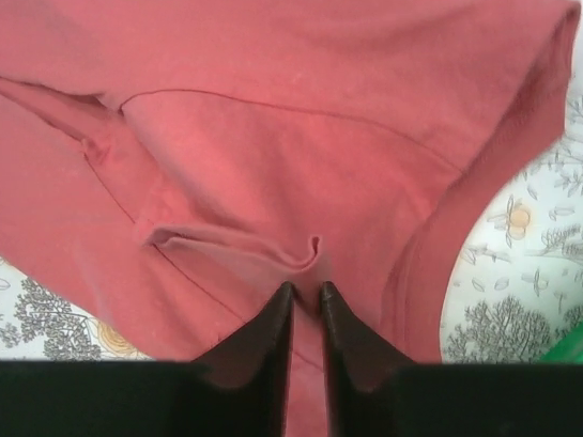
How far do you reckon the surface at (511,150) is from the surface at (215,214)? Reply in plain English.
That's roughly 0.161 m.
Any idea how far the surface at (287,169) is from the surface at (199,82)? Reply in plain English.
The distance is about 0.072 m.
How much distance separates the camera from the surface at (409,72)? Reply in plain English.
It's 0.226 m away.
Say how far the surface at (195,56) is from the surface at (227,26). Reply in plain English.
Just about 0.025 m.
